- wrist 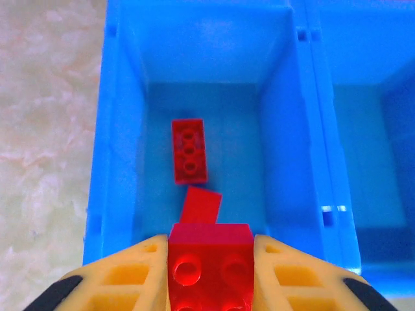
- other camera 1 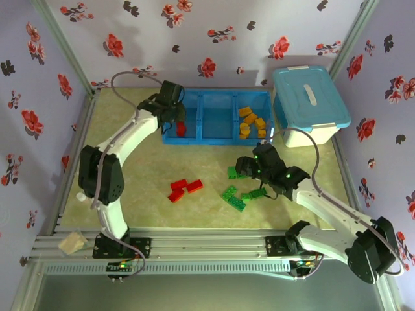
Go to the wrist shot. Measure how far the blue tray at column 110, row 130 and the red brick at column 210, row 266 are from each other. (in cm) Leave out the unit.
11.6
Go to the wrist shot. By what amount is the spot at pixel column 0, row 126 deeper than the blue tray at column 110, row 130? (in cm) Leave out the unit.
10.8
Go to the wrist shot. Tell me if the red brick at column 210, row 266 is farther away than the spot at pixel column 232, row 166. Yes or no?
No
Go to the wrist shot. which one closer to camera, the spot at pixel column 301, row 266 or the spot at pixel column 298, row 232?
spot at pixel column 301, row 266
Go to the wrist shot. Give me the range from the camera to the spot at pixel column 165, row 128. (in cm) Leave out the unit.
27.8
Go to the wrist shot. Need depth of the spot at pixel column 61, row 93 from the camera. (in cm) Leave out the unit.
28.6
